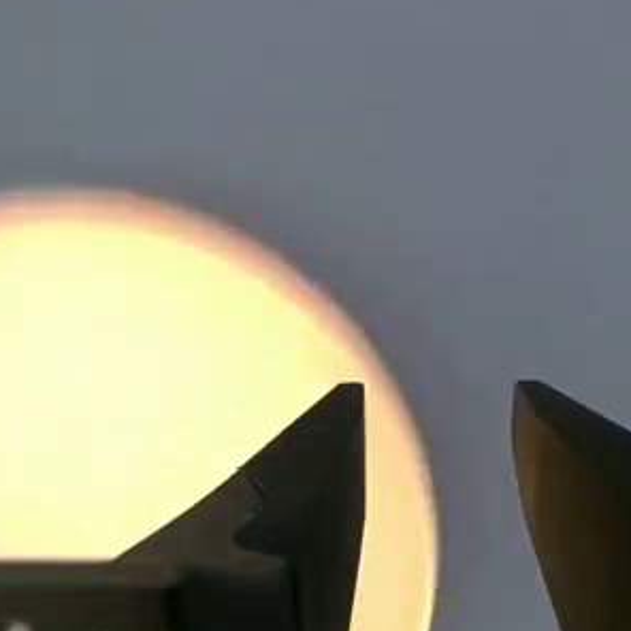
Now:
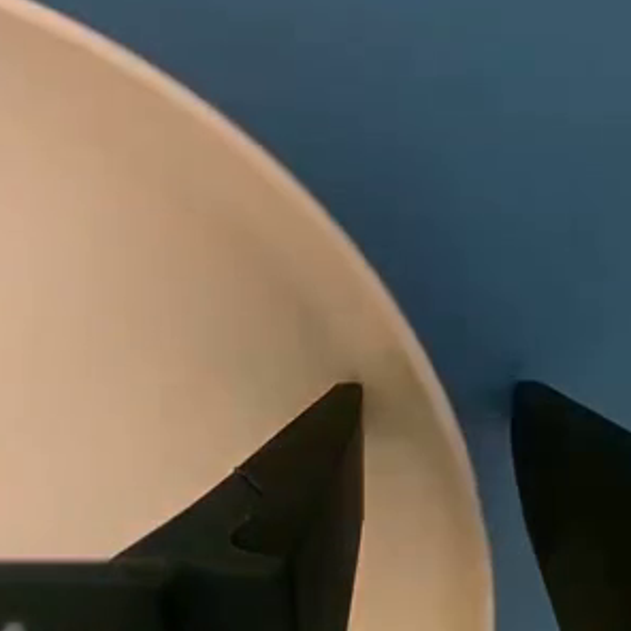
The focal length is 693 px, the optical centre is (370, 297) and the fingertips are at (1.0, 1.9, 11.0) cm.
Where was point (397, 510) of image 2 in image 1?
[395, 512]
